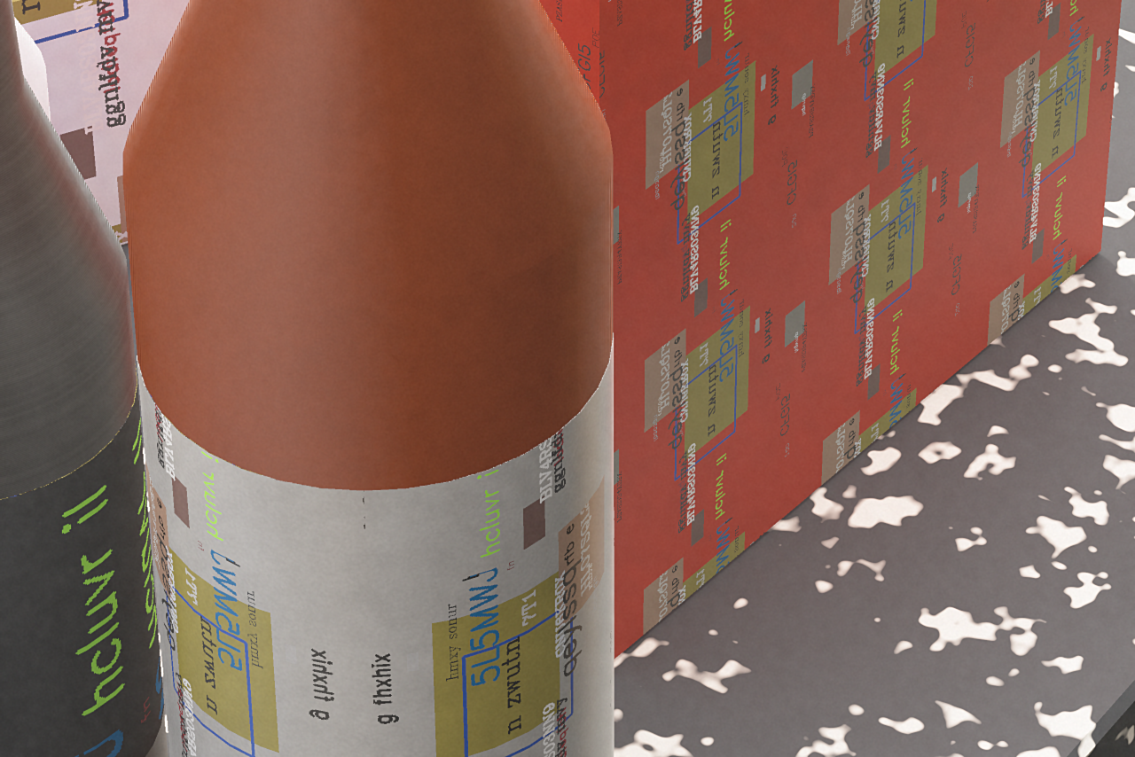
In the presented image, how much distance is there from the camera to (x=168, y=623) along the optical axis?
77.8cm

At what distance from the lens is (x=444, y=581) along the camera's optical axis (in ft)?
2.438

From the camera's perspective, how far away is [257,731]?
76.9cm

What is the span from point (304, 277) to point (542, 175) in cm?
3.9

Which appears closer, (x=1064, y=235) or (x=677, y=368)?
(x=677, y=368)

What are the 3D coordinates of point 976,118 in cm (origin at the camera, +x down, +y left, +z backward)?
(-5.2, -8.1, -94.5)

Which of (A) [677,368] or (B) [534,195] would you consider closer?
(B) [534,195]

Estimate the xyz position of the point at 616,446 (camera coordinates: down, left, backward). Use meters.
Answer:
(0.013, -0.009, -0.884)

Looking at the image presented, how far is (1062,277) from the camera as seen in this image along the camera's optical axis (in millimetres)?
1006

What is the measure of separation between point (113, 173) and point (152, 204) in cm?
29.0

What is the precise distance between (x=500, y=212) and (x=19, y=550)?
0.126 m

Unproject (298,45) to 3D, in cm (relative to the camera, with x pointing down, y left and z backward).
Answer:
(-4.9, 3.9, -69.6)

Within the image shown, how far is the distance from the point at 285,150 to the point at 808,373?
0.821ft

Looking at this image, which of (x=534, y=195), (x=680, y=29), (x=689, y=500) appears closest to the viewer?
(x=534, y=195)

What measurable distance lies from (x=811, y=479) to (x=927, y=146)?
72mm

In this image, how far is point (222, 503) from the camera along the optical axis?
74.1 cm

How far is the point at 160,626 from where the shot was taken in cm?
78.7

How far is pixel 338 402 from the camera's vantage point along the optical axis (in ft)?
2.356

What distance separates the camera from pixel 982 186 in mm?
959

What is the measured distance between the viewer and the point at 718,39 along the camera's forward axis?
33.56 inches

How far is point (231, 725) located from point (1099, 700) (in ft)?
0.682

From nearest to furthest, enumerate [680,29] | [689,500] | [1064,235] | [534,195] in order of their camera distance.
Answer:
[534,195]
[680,29]
[689,500]
[1064,235]
